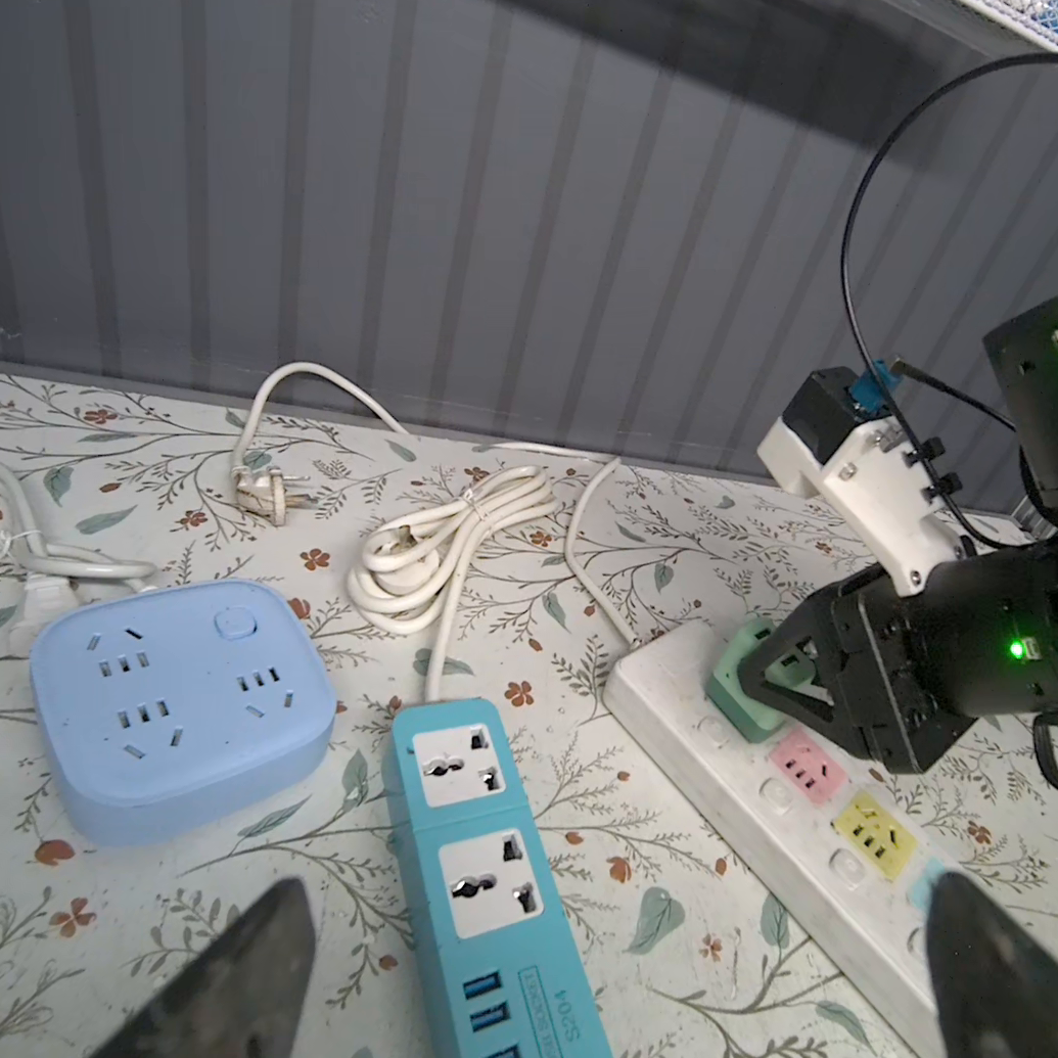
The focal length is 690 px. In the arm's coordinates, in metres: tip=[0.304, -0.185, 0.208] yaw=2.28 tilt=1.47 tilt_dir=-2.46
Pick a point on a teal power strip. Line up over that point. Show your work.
Teal power strip: pixel (487, 864)
Going straight down, the gripper lands: below the picture
Offset right in the picture ~ 0.000 m
Offset up in the picture ~ 0.107 m
Picture right, in the arm's axes = (cos(yaw), sin(yaw)) = (cos(2.28), sin(2.28)) = (-0.651, 0.759)
Picture up, in the arm's axes = (-sin(yaw), cos(yaw)) = (-0.759, -0.651)
Move = offset right * picture right + offset up * picture up = 0.000 * (-0.651, 0.759) + 0.107 * (-0.759, -0.651) = (-0.081, -0.070) m
New position = tip + move = (0.304, -0.185) + (-0.081, -0.070) = (0.223, -0.255) m
Distance to move = sqrt((-0.081)**2 + (-0.070)**2) = 0.107 m
Lined up before moving (within 0.02 m)? 0.107 >= 0.02, so no
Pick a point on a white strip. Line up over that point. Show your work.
White strip: pixel (708, 770)
Going straight down, the gripper lands: below the picture
Offset right in the picture ~ 0.100 m
Offset up in the picture ~ 0.172 m
Picture right, in the arm's axes = (cos(yaw), sin(yaw)) = (cos(2.28), sin(2.28)) = (-0.651, 0.759)
Picture up, in the arm's axes = (-sin(yaw), cos(yaw)) = (-0.759, -0.651)
Move = offset right * picture right + offset up * picture up = 0.100 * (-0.651, 0.759) + 0.172 * (-0.759, -0.651) = (-0.196, -0.036) m
New position = tip + move = (0.304, -0.185) + (-0.196, -0.036) = (0.108, -0.221) m
Distance to move = sqrt((-0.196)**2 + (-0.036)**2) = 0.199 m
Lined up before moving (within 0.02 m)? 0.199 >= 0.02, so no
